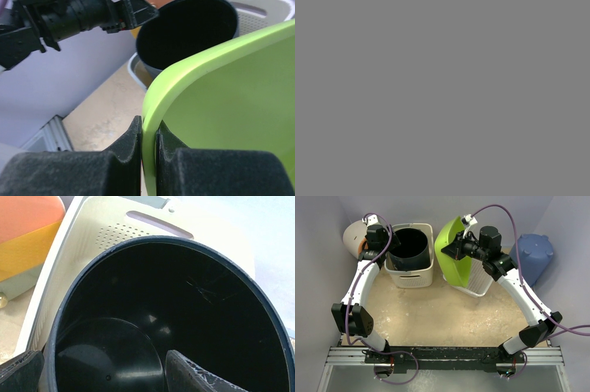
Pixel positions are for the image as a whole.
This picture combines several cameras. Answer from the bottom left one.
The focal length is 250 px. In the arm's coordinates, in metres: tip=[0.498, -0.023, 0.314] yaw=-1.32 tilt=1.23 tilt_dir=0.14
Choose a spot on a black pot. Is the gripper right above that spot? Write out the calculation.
Black pot: pixel (192, 305)
Spot straight below the gripper: (56, 391)
Offset right in the image ~ 0.144 m
Offset up in the image ~ 0.094 m
Image right, in the arm's axes = (cos(yaw), sin(yaw)) = (cos(-1.32), sin(-1.32)) = (0.248, -0.969)
Image up, in the arm's axes = (-sin(yaw), cos(yaw)) = (0.969, 0.248)
Move = offset right * image right + offset up * image up = 0.144 * (0.248, -0.969) + 0.094 * (0.969, 0.248) = (0.127, -0.116) m
Target = tip + move = (0.498, -0.023) + (0.127, -0.116) = (0.625, -0.139) m
Distance to move = sqrt(0.127**2 + (-0.116)**2) = 0.172 m
Lined up (within 0.02 m)? 0.172 >= 0.02, so no
